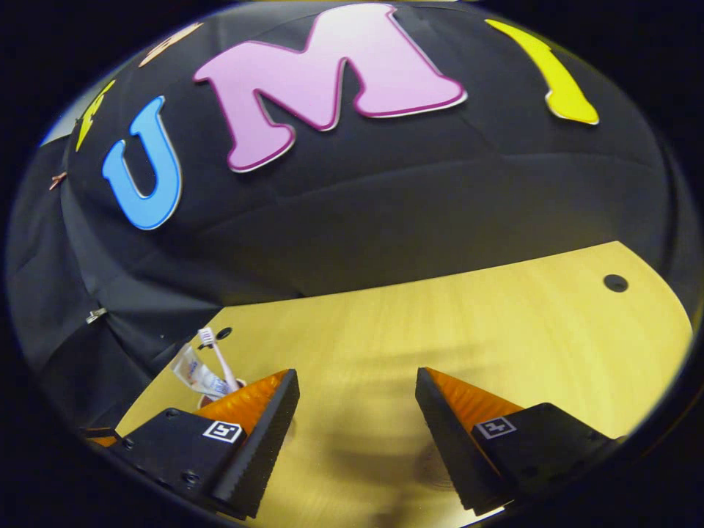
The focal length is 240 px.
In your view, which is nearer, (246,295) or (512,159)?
(512,159)

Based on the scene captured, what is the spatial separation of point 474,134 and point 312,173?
24.8cm

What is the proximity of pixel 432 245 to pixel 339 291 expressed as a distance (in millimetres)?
217

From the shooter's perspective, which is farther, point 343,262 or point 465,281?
point 343,262

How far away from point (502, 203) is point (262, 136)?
38.3cm

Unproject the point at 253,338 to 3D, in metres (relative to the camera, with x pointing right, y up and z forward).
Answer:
(-0.201, -0.172, 0.432)

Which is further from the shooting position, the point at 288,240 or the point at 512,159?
the point at 288,240

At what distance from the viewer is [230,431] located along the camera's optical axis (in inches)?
2.35

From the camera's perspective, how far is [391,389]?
0.232m

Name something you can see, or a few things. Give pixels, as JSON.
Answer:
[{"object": "toothbrush", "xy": [210, 341]}]

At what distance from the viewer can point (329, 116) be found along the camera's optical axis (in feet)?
0.850

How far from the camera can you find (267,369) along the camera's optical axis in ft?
1.099

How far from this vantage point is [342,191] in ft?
1.112

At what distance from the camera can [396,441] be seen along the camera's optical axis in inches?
6.48

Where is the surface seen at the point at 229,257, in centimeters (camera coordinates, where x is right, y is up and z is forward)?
(-26.3, 1.9, 46.0)

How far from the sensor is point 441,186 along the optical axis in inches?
12.48

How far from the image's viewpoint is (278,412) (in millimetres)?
92

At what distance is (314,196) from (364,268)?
0.177 metres
